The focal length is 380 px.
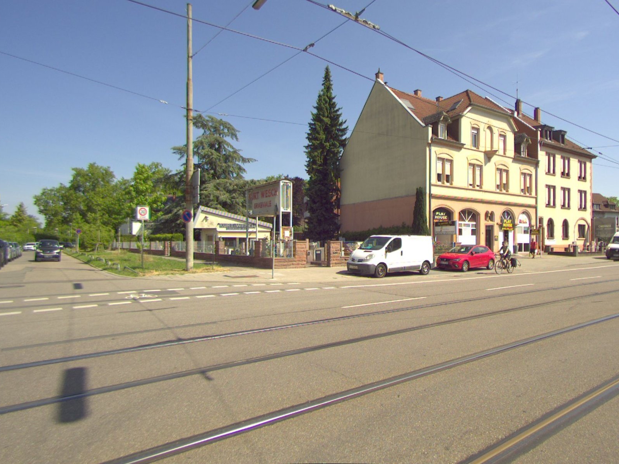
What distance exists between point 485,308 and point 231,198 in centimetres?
6183

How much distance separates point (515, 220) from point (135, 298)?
36.2 m

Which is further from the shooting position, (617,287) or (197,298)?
(617,287)

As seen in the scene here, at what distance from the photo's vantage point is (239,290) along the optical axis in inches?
437

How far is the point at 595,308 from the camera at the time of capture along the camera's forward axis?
25.9 feet

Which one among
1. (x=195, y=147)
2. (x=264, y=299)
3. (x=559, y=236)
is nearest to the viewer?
(x=264, y=299)

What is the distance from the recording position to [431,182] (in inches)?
1199

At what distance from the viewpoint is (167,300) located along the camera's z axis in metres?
9.31

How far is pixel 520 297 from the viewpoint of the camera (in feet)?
31.4

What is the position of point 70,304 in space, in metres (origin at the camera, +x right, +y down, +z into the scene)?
(-5.40, 1.58, 8.96)

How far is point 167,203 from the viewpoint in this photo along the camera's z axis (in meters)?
67.9

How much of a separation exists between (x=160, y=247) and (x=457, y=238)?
28.2 metres

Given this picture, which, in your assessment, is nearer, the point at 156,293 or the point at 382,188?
the point at 156,293

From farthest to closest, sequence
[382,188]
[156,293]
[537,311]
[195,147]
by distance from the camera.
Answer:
[195,147] → [382,188] → [156,293] → [537,311]

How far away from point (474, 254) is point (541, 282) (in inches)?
355

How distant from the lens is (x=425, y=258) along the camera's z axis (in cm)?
1945

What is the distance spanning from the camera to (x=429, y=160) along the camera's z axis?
3038cm

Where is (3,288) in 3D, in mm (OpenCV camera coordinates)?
(-8877, 1577, 11627)

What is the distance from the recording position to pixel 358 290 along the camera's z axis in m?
11.3

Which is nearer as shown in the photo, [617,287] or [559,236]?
[617,287]

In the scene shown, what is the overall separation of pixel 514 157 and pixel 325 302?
34687 mm

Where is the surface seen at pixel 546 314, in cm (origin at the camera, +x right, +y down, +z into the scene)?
(479, 159, 740)

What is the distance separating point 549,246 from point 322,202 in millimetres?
24845
